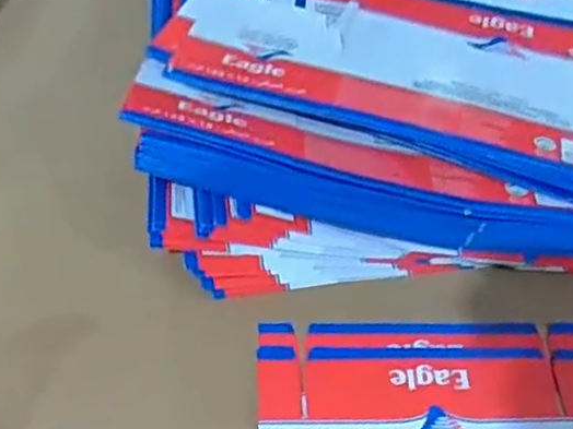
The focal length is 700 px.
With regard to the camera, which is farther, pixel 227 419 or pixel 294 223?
pixel 294 223

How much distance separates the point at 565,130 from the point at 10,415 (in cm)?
42.8

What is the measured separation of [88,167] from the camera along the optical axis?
1.778ft

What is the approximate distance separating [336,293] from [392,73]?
0.560 feet

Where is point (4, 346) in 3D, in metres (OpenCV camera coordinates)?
(-0.187, 0.088, 0.453)

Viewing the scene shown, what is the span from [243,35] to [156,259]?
0.609ft

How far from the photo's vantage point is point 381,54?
559mm

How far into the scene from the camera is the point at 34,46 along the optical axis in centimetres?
61.8

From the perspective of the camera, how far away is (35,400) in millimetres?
435

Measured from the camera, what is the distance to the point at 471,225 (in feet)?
1.600

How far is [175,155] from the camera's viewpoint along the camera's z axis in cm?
44.8

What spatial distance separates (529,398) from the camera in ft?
1.514

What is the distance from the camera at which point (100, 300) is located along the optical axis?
18.76 inches

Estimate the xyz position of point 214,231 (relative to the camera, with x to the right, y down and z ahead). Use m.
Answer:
(-0.048, 0.013, 0.467)

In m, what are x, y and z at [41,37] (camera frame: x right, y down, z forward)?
(-0.211, -0.148, 0.626)

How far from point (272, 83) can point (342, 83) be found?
0.170 ft

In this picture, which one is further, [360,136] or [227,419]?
[360,136]

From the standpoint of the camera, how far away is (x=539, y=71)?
57.2cm

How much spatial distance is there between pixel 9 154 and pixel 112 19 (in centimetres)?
17.2

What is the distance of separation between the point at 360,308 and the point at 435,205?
0.090 meters
